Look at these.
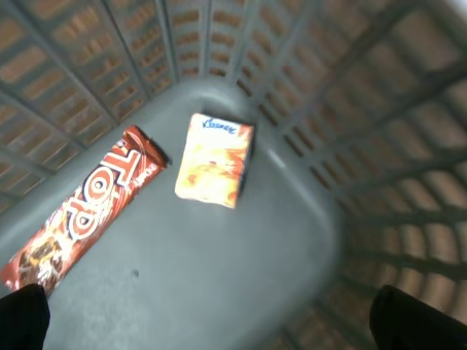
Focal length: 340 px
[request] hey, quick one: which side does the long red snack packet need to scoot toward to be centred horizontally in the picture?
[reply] right
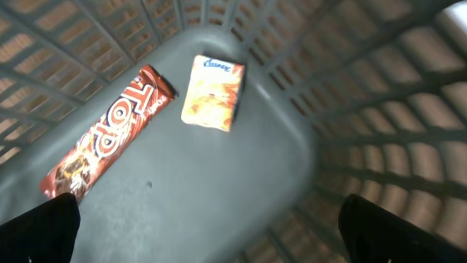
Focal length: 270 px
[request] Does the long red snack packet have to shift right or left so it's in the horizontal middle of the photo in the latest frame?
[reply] right
